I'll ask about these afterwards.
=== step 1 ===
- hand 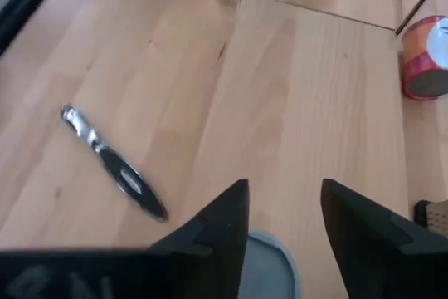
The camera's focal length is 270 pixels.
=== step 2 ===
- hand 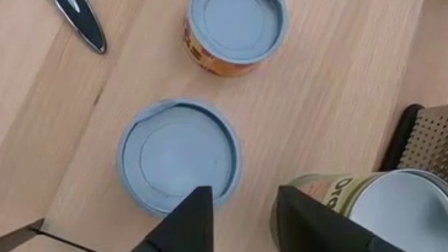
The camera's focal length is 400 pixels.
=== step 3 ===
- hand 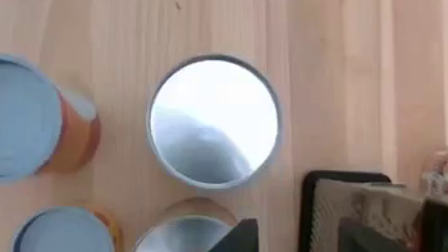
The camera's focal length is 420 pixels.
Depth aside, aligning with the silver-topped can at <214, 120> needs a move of 3.2 cm to the left and 0.5 cm up.
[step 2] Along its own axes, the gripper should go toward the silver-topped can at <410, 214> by 8.2 cm to the right and 4.2 cm down.
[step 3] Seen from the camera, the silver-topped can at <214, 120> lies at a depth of 21.0 cm.
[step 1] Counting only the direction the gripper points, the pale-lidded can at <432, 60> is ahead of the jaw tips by 23.1 cm.
